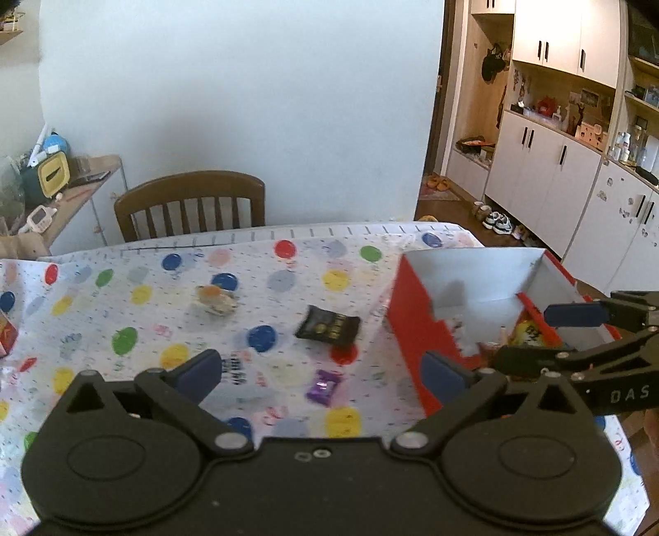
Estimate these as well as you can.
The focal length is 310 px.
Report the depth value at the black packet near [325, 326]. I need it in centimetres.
38.5 cm
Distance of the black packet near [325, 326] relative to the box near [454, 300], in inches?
8.3 in
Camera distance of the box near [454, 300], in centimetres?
44.6 cm
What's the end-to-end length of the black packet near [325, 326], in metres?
0.071 m
